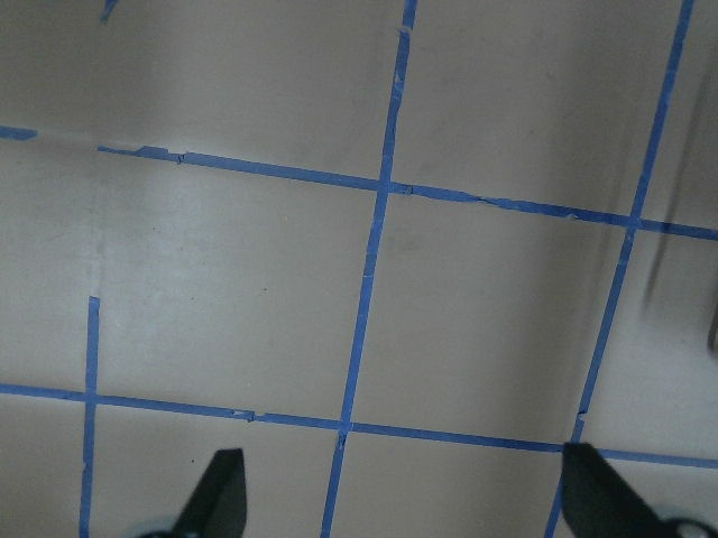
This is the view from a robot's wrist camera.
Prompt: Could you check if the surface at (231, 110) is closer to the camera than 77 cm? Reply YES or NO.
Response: YES

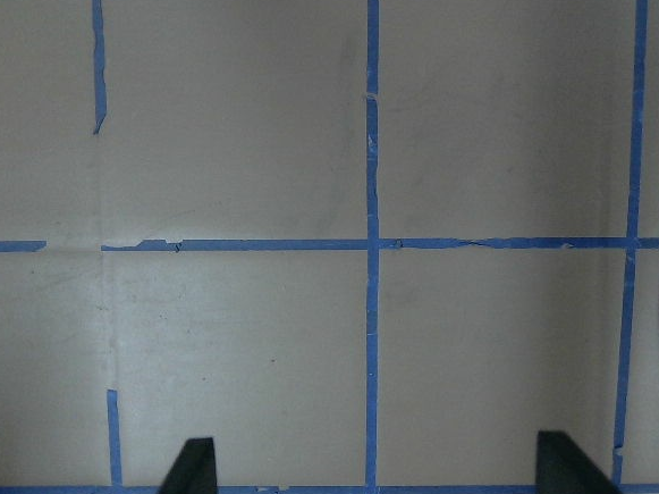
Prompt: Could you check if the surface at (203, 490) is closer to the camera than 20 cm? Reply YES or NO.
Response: YES

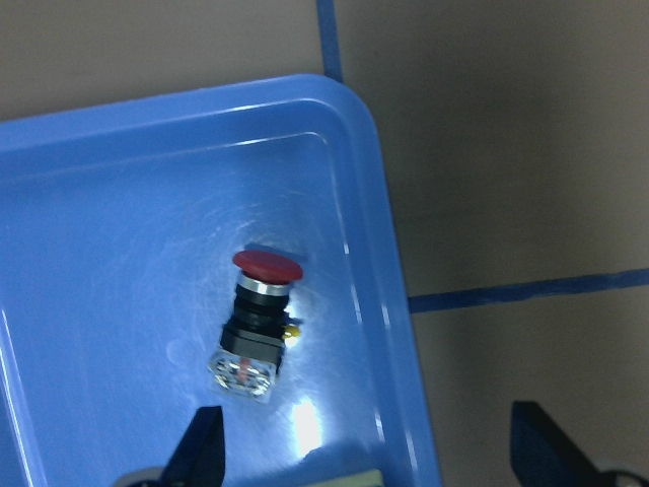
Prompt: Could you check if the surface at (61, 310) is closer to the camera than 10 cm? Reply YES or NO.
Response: NO

